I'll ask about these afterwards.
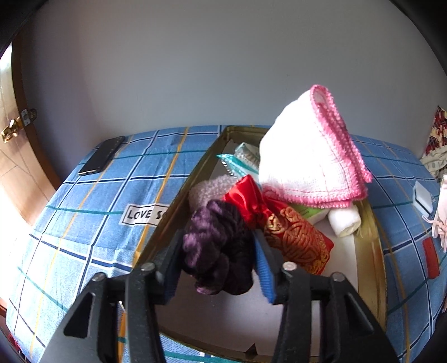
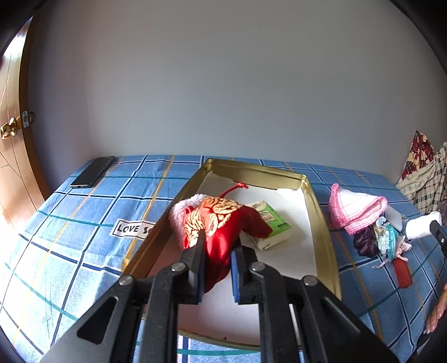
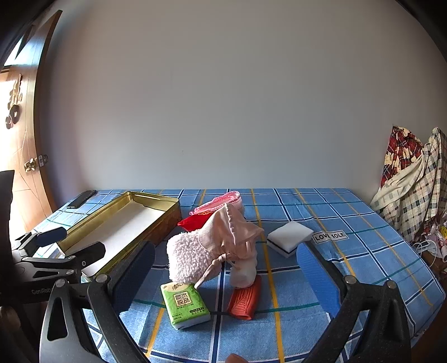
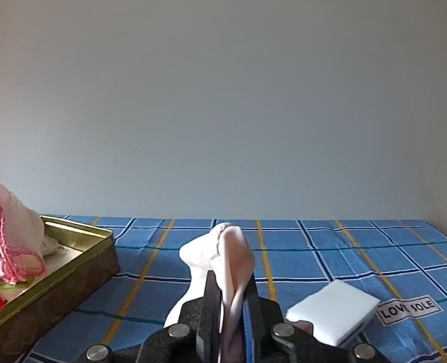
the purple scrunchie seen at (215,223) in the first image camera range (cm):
10
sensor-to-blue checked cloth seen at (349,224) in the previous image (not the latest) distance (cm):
36
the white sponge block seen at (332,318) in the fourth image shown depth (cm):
19
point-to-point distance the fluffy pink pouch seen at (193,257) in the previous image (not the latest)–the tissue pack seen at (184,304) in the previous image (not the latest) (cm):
7
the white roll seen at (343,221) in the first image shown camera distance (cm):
14
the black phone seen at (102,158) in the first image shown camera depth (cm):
32
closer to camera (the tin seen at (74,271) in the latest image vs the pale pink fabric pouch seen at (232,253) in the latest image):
pale pink fabric pouch
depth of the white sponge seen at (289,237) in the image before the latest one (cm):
30
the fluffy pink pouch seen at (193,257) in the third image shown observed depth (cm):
21
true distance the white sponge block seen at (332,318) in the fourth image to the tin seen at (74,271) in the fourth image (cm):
26
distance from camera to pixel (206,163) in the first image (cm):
21
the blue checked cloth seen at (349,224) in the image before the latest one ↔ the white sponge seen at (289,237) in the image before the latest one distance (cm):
21
